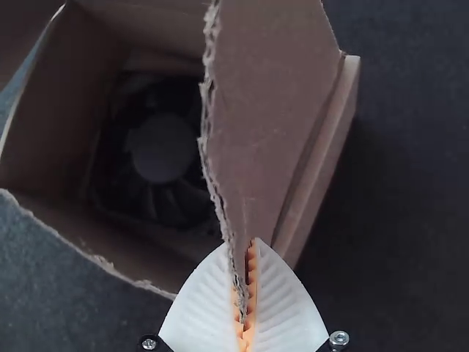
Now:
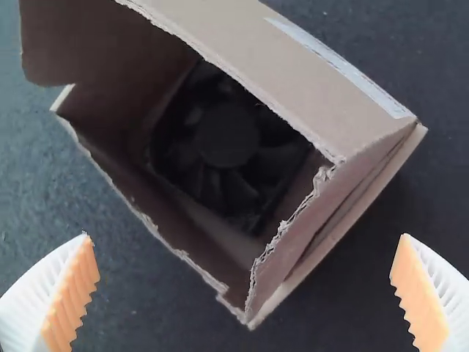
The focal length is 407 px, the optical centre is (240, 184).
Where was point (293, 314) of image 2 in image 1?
hidden
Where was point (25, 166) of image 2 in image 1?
hidden
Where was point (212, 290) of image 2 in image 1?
hidden
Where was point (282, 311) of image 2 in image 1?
hidden
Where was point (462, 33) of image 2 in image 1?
out of view
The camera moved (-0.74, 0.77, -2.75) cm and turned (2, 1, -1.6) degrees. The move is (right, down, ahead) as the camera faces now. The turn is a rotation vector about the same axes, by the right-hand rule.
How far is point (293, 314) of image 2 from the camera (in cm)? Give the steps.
Same point in image 1: hidden, so can't triangulate
Depth ≈ 25.9 cm
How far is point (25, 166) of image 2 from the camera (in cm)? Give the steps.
Same point in image 1: hidden, so can't triangulate
Depth ≈ 32.9 cm
